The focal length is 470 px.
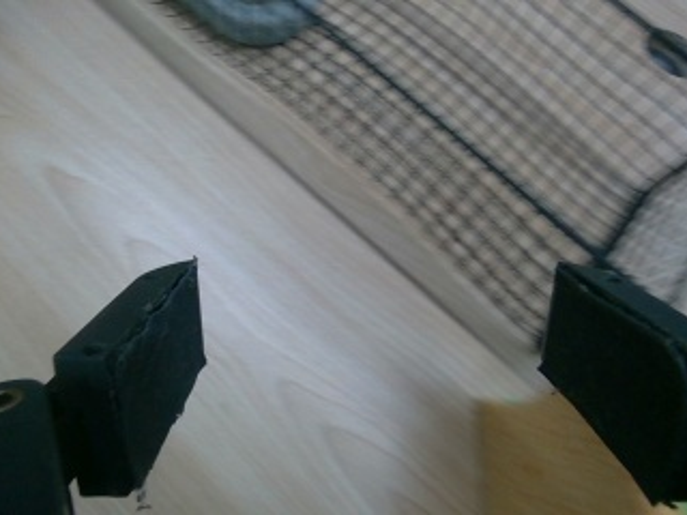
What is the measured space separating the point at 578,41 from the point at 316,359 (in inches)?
11.89

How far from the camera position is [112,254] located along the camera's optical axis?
214 millimetres

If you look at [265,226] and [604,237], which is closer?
[265,226]

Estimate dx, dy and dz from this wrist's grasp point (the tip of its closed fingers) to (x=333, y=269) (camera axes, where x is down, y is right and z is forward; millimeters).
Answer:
(-1, -11, 120)

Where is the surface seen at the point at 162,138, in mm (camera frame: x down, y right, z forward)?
(-63, -95, 242)

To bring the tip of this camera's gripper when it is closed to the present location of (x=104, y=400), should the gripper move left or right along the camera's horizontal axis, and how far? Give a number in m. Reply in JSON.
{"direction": "left", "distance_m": 0.039}

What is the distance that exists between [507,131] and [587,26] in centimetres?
13.6

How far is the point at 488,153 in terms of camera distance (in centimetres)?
28.2

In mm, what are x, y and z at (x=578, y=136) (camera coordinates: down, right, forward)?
(-78, 152, 304)

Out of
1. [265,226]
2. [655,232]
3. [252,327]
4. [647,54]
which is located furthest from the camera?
[647,54]

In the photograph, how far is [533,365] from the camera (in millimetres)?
234

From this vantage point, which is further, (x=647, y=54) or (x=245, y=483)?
(x=647, y=54)

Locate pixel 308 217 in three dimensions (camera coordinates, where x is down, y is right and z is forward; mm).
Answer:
(-20, -18, 241)

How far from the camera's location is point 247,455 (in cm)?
19.3

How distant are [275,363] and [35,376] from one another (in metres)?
0.099

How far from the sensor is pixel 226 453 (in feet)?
0.627

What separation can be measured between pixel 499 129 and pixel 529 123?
0.078 feet

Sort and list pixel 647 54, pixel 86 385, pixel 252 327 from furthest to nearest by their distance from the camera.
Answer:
pixel 647 54 → pixel 252 327 → pixel 86 385

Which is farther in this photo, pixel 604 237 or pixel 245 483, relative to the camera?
pixel 604 237

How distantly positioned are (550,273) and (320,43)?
19.4 centimetres

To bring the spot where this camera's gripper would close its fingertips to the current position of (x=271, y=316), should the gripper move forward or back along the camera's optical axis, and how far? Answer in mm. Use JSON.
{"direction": "forward", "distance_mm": 105}

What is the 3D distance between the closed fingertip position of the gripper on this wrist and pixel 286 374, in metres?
0.111

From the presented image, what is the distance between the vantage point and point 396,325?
0.228 meters

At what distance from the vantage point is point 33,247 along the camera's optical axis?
0.208 metres

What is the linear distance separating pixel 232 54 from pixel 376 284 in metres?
0.161

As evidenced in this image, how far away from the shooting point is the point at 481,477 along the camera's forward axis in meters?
0.208

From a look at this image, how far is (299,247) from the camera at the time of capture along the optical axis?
0.234 m
